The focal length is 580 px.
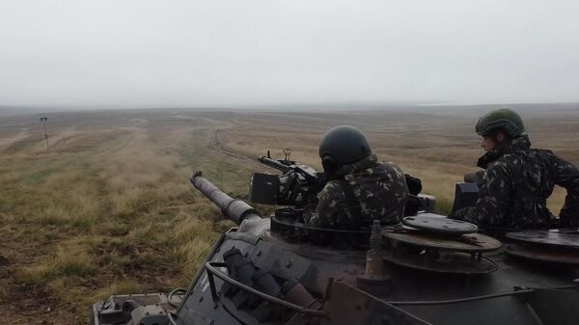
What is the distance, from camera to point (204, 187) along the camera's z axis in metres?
8.54

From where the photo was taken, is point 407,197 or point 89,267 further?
point 89,267

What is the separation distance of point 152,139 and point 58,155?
17603 mm

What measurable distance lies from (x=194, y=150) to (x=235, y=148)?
3267mm

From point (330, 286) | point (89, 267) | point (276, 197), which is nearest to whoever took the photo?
point (330, 286)

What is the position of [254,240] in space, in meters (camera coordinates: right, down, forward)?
(-0.28, 0.61, 4.56)

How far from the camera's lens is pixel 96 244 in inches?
510

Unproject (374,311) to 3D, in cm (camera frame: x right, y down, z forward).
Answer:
(43, 74, 291)

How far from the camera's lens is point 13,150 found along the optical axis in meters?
44.0

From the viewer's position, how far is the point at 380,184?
4.59 meters

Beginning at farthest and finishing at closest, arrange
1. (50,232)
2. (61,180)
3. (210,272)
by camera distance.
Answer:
(61,180)
(50,232)
(210,272)

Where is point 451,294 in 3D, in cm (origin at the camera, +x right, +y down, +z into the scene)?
(95, 78, 343)

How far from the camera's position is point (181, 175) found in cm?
2545

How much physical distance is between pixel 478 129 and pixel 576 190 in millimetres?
973

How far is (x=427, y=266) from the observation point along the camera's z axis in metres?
3.39

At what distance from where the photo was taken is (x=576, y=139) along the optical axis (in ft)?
193

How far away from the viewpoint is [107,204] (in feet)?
59.7

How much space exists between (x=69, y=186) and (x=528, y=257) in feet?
65.4

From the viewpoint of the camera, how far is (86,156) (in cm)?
3384

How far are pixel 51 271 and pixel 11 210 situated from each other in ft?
22.8

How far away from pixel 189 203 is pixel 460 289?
16.3 metres

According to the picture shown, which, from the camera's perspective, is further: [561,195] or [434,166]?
[434,166]

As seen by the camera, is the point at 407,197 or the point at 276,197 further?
the point at 276,197
